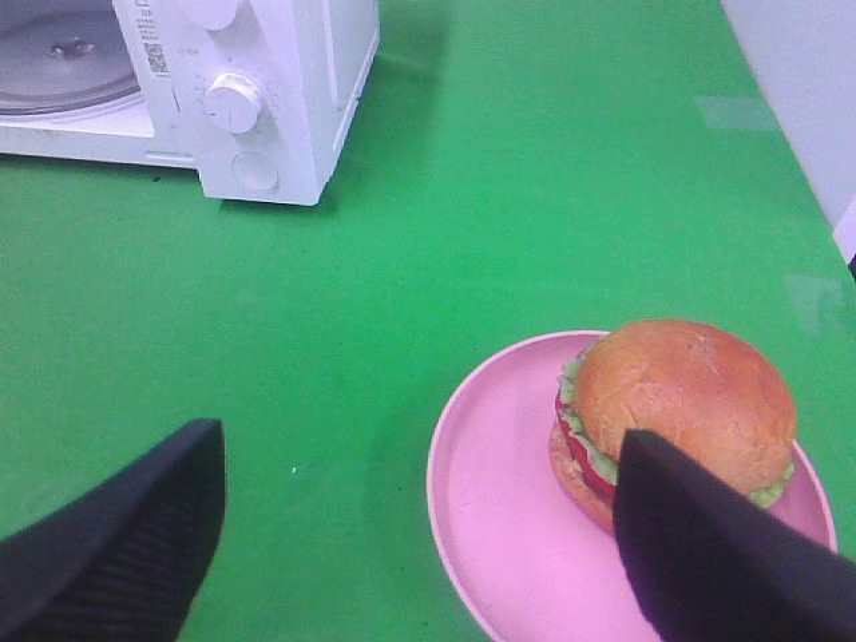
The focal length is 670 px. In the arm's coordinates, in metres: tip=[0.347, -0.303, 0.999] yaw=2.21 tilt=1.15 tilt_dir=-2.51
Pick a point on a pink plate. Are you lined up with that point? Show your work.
Pink plate: pixel (495, 522)
Where the gripper would land if lowered vertically: below the image
Offset right in the image ~ 0.046 m
Offset up in the image ~ 0.114 m
Image right, in the arm's axes = (cos(yaw), sin(yaw)) = (cos(2.21), sin(2.21)) = (-0.597, 0.803)
Image up, in the arm's axes = (-sin(yaw), cos(yaw)) = (-0.803, -0.597)
Move = offset right * image right + offset up * image up = 0.046 * (-0.597, 0.803) + 0.114 * (-0.803, -0.597) = (-0.119, -0.031) m
New position = tip + move = (0.347, -0.303) + (-0.119, -0.031) = (0.228, -0.334) m
Distance to move = sqrt((-0.119)**2 + (-0.031)**2) = 0.123 m
Lined up (within 0.02 m)? 0.123 >= 0.02, so no
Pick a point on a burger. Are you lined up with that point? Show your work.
Burger: pixel (669, 395)
Where the gripper would land if lowered vertically: below the image
Offset right in the image ~ 0.124 m
Offset up in the image ~ 0.133 m
Image right, in the arm's axes = (cos(yaw), sin(yaw)) = (cos(2.21), sin(2.21)) = (-0.597, 0.803)
Image up, in the arm's axes = (-sin(yaw), cos(yaw)) = (-0.803, -0.597)
Move = offset right * image right + offset up * image up = 0.124 * (-0.597, 0.803) + 0.133 * (-0.803, -0.597) = (-0.181, 0.020) m
New position = tip + move = (0.347, -0.303) + (-0.181, 0.020) = (0.166, -0.283) m
Distance to move = sqrt((-0.181)**2 + 0.020**2) = 0.182 m
Lined up (within 0.02 m)? 0.182 >= 0.02, so no
